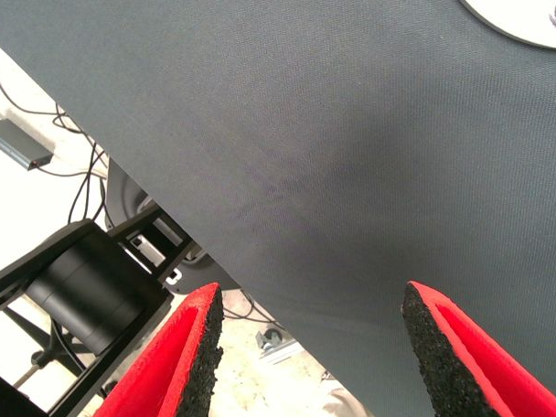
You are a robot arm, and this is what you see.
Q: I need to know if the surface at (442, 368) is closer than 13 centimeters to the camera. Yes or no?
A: Yes
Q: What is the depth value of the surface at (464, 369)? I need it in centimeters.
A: 6.3 centimeters
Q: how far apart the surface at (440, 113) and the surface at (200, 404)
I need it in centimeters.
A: 14.8 centimeters
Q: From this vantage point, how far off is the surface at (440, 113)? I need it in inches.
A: 6.1 inches
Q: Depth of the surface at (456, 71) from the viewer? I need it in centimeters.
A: 14.8 centimeters
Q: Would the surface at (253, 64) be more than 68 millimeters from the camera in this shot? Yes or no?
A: Yes
